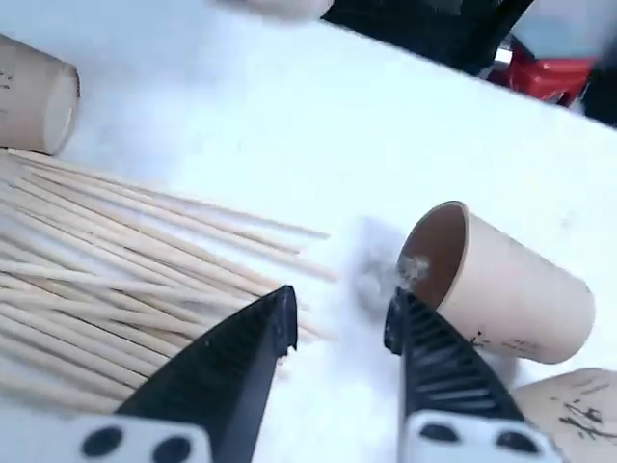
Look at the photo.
How far does point [597, 49] lie from the point of view of this shot (cm)? 117.0cm.
Which is closer: point [20, 198], point [87, 347]? Point [87, 347].
Give me the range from the camera to point [40, 269]. Give it in cm. 21.5cm.
how about point [195, 66], is it farther than 70cm from the camera Nope.
Distance from camera: which is greater, point [129, 227] or point [478, 123]? Point [478, 123].
Distance from point [129, 227] to point [87, 347] (cm)? 6.8cm.
